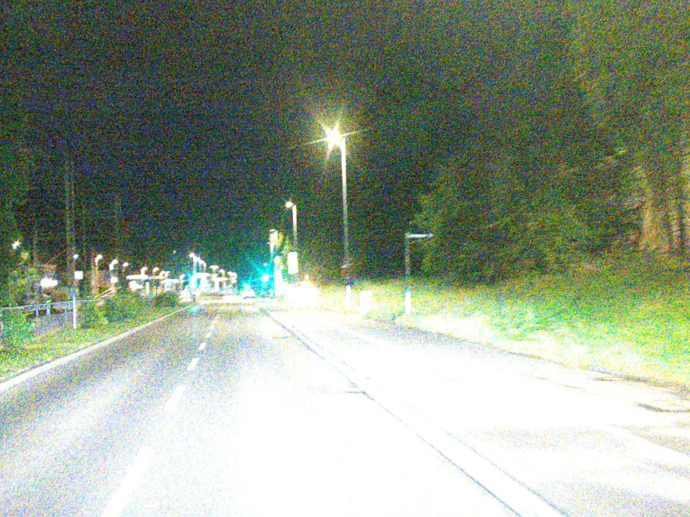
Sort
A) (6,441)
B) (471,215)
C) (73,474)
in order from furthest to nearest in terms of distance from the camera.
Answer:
(471,215) → (6,441) → (73,474)

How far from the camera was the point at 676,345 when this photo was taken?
13375 mm

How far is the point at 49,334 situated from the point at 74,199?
28.5 feet

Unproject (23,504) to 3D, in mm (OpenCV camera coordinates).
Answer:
(-2424, 1767, 7095)

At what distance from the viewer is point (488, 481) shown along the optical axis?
7.41 meters

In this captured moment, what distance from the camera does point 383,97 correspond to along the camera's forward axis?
243 ft

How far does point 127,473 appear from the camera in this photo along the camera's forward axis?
833cm

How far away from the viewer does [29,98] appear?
2369cm

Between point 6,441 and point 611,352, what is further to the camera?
point 611,352

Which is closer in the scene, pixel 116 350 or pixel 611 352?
pixel 611 352

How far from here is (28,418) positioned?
12118 millimetres

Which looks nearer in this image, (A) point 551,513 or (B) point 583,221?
(A) point 551,513

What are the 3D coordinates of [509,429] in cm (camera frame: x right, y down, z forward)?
(164, 163, 953)

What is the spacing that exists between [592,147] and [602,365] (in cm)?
2339

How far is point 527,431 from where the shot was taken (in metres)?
9.42

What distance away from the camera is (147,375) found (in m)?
18.0

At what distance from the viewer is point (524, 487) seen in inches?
276

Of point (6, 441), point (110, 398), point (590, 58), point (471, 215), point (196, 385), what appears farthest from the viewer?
point (471, 215)

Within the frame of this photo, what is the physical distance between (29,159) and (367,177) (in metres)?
49.8

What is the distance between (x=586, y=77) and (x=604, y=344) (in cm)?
605

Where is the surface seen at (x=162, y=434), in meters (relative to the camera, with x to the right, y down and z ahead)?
(-2.01, 1.85, 10.42)

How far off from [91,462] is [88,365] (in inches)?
494

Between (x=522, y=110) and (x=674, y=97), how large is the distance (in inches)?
713
